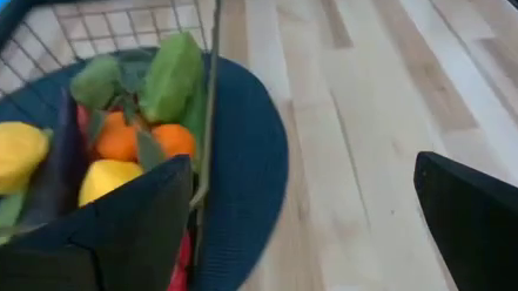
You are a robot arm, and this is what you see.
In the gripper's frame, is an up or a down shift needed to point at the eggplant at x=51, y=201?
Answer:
Down.
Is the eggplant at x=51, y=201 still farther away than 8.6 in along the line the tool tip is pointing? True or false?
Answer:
False.
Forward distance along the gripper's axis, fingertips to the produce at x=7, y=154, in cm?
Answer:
Approximately 16.3 cm.
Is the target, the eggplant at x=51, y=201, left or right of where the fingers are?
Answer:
Left.
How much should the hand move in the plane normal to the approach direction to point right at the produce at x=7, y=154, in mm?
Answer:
212 mm to the left; 80 mm down.
